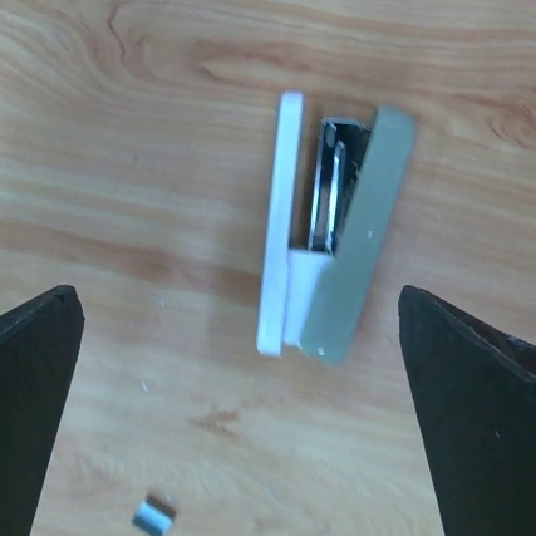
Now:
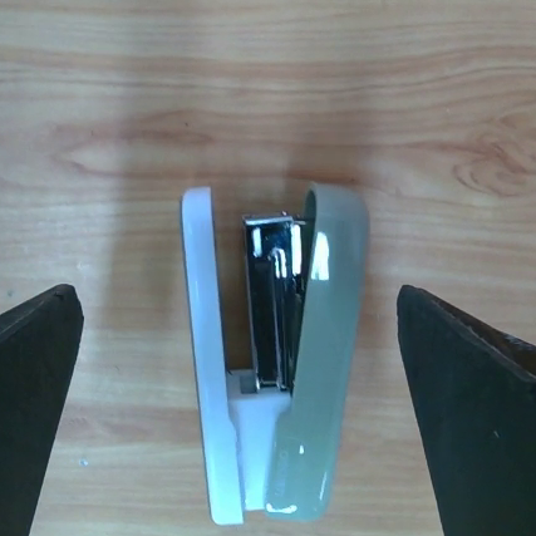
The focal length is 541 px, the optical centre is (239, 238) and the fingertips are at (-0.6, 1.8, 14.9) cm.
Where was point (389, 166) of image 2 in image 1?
[438, 109]
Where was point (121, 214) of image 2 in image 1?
[233, 111]
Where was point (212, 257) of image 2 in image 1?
[295, 146]
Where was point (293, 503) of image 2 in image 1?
[321, 348]
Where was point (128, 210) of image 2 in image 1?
[239, 110]
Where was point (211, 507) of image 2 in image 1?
[257, 336]
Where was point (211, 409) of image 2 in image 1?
[273, 253]
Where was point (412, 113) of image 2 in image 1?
[461, 72]
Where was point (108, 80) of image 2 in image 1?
[242, 14]
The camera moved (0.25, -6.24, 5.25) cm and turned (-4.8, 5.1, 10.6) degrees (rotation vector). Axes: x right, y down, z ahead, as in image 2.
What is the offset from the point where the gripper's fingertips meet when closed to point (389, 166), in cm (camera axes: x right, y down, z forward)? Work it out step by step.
Match in image 1: (438, 109)
Lens distortion: small
Without the rotation = (438, 109) rotated by (4.8, -5.1, -10.6) degrees = (359, 34)
Parallax in y = 34 - 166 = -132 px
Pixels from centre = 34 - 238 = -204 px
Depth = (focal length * move down - pixels from centre * move ahead) / parallax = (541 * (-6.24) - (-204) * 5.25) / (-132) = (-3375.84 - (-1071)) / (-132) = -2304.84 / (-132) = 17.5 cm
Right of the camera = (x - centre x) * depth / focal length = (389 - 239) * 17.5 / 541 = 4.9 cm
Down from the camera = (y - centre y) * depth / focal length = (166 - 238) * 17.5 / 541 = -2.3 cm
Offset = (right, down, depth) - fingertips = (4.9, -2.3, 17.5) - (-0.6, 1.8, 14.9) = (5.5, -4.1, 2.6) cm
Would closing now pinch that exact spot? no
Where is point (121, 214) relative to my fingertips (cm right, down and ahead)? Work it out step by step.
Match in image 1: (233, 111)
Lens distortion: small
Without the rotation = (233, 111) rotated by (4.8, -5.1, -10.6) degrees = (156, 69)
Parallax in y = 69 - 214 = -145 px
Pixels from centre = 69 - 238 = -169 px
Depth = (focal length * move down - pixels from centre * move ahead) / parallax = (541 * (-6.24) - (-169) * 5.25) / (-145) = (-3375.84 - (-887.25)) / (-145) = -2488.59 / (-145) = 17.2 cm
Right of the camera = (x - centre x) * depth / focal length = (121 - 239) * 17.2 / 541 = -3.8 cm
Down from the camera = (y - centre y) * depth / focal length = (214 - 238) * 17.2 / 541 = -0.8 cm
Offset = (right, down, depth) - fingertips = (-3.8, -0.8, 17.2) - (-0.6, 1.8, 14.9) = (-3.2, -2.6, 2.3) cm
Would closing now pinch that exact spot? no
